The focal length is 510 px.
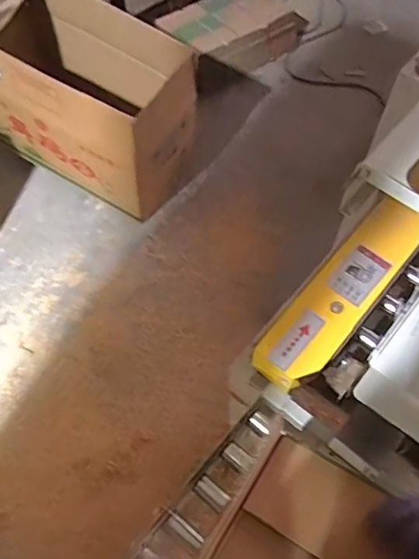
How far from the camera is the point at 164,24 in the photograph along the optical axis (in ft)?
5.870

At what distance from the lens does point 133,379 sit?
4.617 feet

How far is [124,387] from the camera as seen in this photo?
4.605ft

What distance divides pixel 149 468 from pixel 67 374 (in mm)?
364

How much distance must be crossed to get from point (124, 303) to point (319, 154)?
810 mm

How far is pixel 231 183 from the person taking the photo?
5.874ft

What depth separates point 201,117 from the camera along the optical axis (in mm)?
1946

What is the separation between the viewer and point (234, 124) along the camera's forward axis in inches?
78.45

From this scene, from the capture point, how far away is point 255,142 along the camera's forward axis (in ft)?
5.713

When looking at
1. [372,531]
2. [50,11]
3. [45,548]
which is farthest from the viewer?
[50,11]

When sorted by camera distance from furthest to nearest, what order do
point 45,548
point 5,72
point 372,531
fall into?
point 5,72 → point 45,548 → point 372,531

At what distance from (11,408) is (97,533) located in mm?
412

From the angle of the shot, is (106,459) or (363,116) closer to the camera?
(106,459)

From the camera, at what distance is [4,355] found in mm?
1467

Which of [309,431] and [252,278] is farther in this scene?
[252,278]

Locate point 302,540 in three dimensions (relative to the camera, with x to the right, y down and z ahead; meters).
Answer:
(0.099, 0.278, 0.530)

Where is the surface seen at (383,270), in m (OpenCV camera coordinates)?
(0.234, -0.011, 0.681)

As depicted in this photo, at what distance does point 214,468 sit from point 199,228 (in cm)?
118.7

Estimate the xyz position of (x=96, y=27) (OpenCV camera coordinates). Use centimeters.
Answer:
(-31.8, -70.6, 149.9)

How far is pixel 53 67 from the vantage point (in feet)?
5.617

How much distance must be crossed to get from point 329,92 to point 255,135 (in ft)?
0.882

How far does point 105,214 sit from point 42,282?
289 mm

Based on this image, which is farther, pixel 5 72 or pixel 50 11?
pixel 50 11
